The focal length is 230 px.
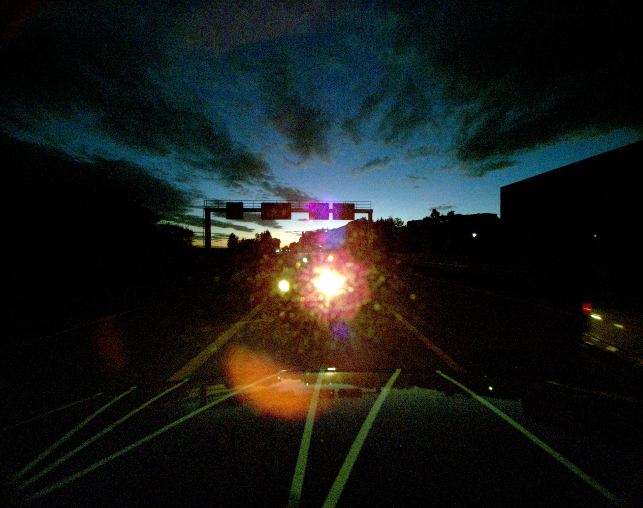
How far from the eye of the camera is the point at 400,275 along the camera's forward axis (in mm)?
13267

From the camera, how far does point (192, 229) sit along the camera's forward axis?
28352 mm

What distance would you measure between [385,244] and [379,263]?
119 feet

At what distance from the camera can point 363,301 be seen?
23.7ft

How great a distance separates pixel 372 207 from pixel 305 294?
2614cm

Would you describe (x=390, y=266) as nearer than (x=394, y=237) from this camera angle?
Yes

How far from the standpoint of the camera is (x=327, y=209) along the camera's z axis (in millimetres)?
29820

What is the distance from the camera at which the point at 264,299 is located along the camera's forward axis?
8.18 m

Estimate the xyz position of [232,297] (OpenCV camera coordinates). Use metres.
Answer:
(-3.46, 1.57, 8.66)

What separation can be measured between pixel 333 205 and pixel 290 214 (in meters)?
5.91

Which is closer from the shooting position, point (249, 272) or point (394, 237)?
point (249, 272)

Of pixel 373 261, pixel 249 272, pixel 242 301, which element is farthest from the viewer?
pixel 373 261

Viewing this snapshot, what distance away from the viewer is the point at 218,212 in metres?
29.7

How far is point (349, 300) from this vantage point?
7.43 m

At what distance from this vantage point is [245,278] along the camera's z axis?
49.6ft

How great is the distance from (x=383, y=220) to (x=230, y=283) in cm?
5595

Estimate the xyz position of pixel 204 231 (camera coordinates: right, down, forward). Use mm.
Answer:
(-15375, -3331, 29451)

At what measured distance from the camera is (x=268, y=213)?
30.3 metres

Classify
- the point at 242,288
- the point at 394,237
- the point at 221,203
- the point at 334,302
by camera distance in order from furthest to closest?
1. the point at 394,237
2. the point at 221,203
3. the point at 242,288
4. the point at 334,302

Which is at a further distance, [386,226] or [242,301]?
[386,226]

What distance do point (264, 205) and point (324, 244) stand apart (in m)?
13.7

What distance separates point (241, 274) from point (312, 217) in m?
14.9

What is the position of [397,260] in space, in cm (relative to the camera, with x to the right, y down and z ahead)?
(577, 30, 1735)
